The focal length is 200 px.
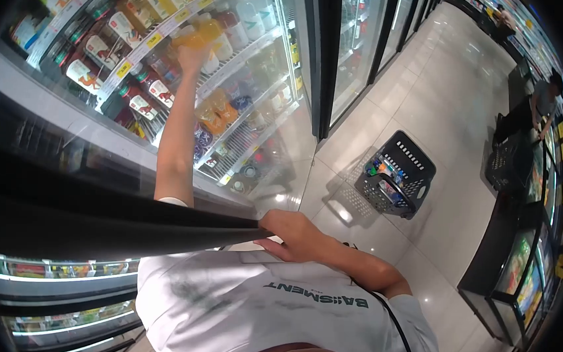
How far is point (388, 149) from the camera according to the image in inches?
54.95

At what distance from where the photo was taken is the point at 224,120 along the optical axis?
2.679 feet

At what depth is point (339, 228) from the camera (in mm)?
1548

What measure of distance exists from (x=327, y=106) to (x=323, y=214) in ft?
2.999

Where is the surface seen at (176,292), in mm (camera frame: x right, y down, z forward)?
(-119, 133, 181)

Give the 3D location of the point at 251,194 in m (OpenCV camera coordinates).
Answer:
(-0.188, 0.115, 1.273)

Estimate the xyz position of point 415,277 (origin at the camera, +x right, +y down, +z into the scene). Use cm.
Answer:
(116.0, 86.3, 129.9)

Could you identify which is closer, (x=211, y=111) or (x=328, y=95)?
(x=211, y=111)

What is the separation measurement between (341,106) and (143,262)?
1462 millimetres

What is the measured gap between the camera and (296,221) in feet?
1.095

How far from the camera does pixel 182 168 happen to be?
350 millimetres

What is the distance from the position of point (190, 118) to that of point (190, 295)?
354mm

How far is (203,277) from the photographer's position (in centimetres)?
21.9

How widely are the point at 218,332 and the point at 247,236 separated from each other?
0.537ft

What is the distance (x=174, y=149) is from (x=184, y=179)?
7.0 centimetres

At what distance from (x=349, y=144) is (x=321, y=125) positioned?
0.641 metres

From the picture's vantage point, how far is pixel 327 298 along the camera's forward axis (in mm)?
261

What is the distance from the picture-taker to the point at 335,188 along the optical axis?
1.596 metres

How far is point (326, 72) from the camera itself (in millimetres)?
691
